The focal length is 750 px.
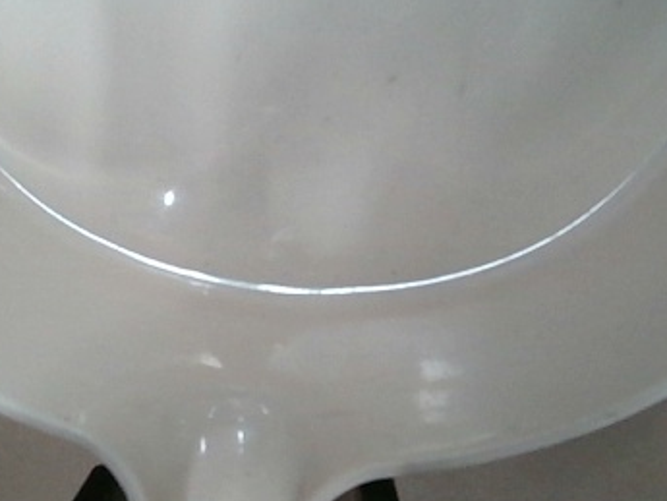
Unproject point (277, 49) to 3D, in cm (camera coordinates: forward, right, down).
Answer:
(17.1, -1.3, -4.6)

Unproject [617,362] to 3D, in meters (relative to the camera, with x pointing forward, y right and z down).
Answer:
(0.136, 0.050, 0.020)

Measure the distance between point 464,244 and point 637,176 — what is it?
0.041 metres

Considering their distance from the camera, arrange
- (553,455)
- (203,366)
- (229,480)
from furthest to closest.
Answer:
(553,455) → (203,366) → (229,480)

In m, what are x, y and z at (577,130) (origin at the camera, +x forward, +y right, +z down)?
(0.173, 0.055, -0.027)

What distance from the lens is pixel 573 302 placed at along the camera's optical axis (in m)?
0.159

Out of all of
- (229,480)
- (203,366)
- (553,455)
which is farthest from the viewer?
(553,455)

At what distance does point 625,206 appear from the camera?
172mm

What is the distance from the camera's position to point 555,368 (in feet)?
0.469

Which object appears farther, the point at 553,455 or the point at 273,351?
the point at 553,455

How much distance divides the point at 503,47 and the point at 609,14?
23mm

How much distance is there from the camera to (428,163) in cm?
17.6

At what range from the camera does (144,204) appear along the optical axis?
18.0 cm

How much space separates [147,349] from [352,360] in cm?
4.5

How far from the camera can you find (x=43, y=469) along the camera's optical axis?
205 mm

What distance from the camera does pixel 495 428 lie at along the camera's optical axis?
13.4 cm

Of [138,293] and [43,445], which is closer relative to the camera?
[138,293]

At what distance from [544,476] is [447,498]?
0.084ft

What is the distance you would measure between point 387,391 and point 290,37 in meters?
0.082

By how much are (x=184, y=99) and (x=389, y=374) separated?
0.079 meters

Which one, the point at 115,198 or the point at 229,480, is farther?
the point at 115,198

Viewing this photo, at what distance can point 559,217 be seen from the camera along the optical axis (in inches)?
6.96

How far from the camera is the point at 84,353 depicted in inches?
5.90
